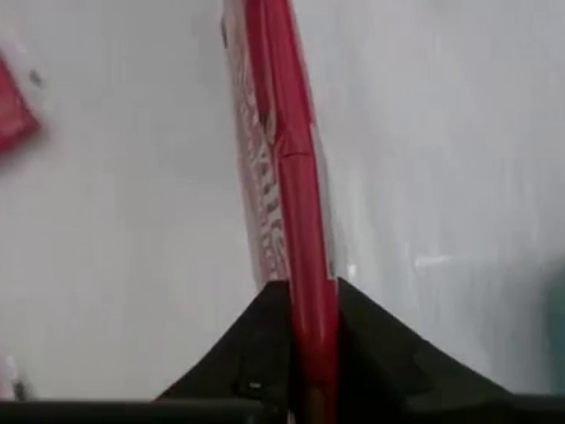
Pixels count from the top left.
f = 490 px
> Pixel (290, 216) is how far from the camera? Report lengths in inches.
3.4 in
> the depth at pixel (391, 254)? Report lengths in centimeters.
31.8 cm
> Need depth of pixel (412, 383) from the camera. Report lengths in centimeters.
6.3 cm
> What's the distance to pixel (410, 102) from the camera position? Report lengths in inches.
13.7 in
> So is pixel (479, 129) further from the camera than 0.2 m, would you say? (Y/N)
Y
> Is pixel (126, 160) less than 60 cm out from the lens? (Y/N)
Y
